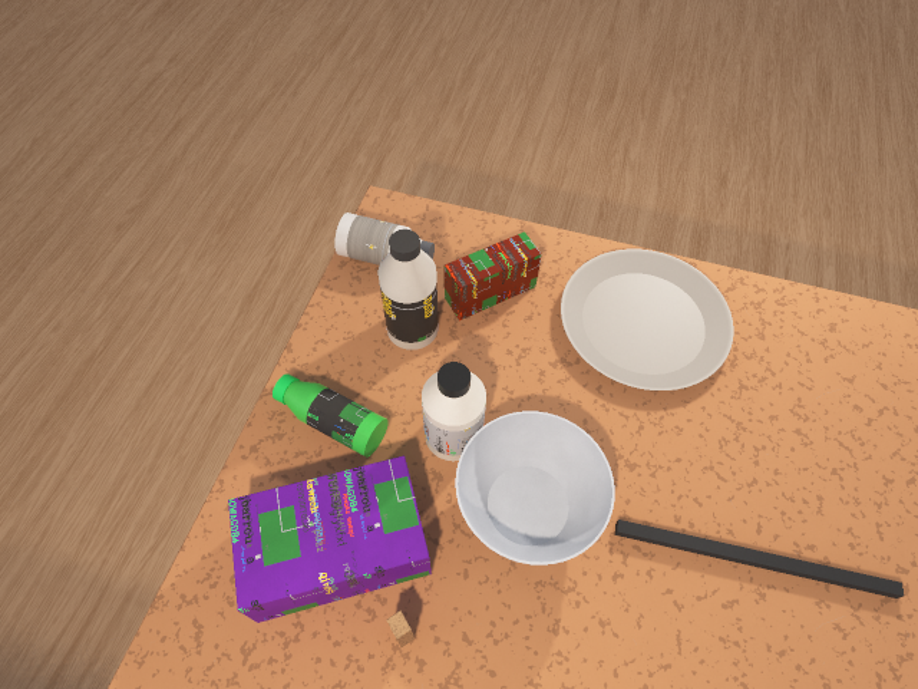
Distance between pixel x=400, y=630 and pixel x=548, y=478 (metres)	0.209
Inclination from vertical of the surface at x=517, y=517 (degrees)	90
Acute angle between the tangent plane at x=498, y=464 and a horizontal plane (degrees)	58
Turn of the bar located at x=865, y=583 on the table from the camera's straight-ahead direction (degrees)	78
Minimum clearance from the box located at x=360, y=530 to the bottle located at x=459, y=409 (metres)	0.037
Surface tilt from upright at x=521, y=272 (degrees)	0
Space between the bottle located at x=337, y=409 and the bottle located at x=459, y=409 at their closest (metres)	0.037
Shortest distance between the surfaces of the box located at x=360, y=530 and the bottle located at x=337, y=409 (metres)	0.028
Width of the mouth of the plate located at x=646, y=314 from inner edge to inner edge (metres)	0.192
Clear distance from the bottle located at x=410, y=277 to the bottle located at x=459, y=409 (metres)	0.081
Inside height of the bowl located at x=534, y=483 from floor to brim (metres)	0.062
